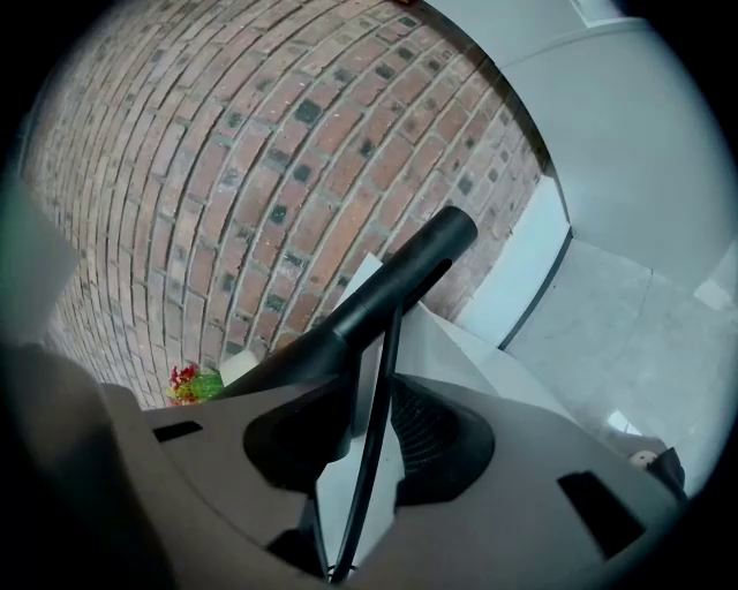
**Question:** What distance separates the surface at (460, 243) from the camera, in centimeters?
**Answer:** 13.8 centimetres

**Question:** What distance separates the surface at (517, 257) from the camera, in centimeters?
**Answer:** 47.2 centimetres

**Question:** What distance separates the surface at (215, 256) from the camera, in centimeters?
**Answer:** 27.5 centimetres

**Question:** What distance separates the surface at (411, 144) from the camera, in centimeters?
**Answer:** 28.3 centimetres

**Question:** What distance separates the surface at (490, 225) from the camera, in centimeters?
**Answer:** 41.4 centimetres

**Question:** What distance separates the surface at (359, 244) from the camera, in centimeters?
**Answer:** 34.9 centimetres

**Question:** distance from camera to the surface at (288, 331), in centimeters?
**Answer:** 38.9 centimetres

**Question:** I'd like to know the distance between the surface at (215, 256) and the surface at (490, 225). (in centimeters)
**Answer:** 67.2 centimetres

